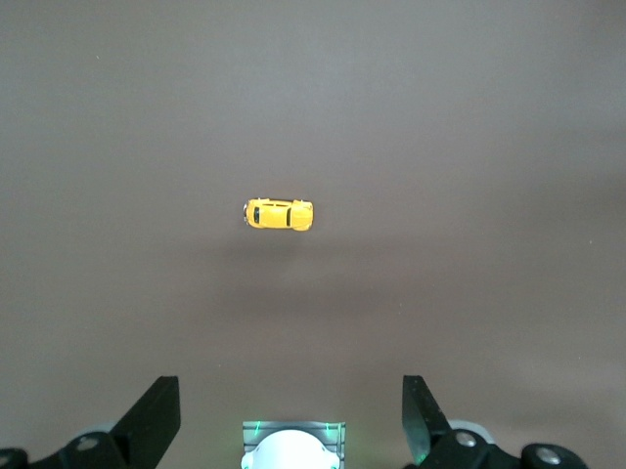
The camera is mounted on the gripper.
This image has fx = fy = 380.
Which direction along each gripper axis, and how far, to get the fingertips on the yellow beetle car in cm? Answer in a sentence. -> To land the fingertips on the yellow beetle car, translate the gripper 5.3 centimetres left, 6.2 centimetres up and 42.6 centimetres forward.
